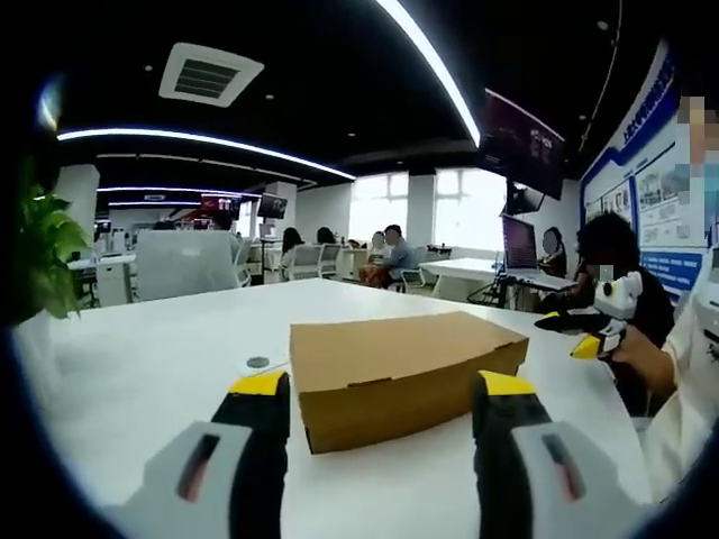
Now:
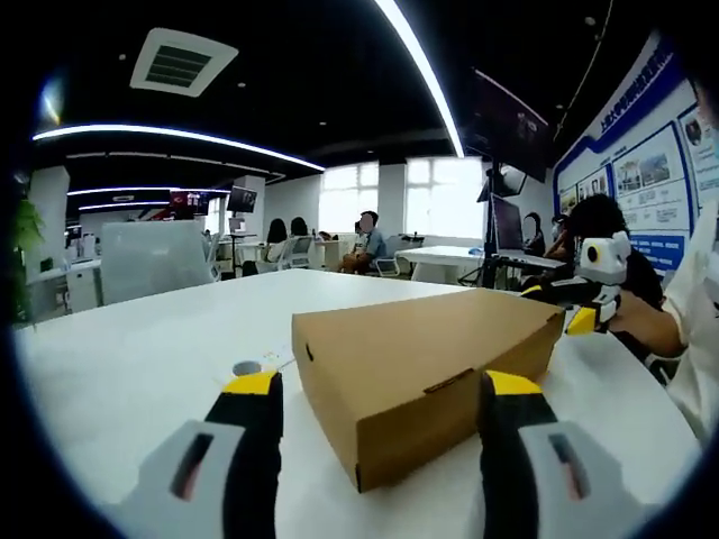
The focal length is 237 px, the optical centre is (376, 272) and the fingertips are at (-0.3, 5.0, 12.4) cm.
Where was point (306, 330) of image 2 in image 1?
[297, 337]
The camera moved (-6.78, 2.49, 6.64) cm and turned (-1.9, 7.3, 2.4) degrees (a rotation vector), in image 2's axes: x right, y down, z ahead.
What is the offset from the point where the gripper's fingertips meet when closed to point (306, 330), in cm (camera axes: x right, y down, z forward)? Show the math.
Same point in image 1: (297, 337)
Lens distortion: too large to triangulate
Depth by eye ≈ 18.8 cm
Right of the camera ≈ -5.9 cm
Down from the camera ≈ 4.9 cm
Offset = (right, down, depth) - fingertips = (-5.9, 4.9, 18.8) - (-0.3, 5.0, 12.4) = (-5.6, -0.1, 6.4) cm
Between the fingers? no
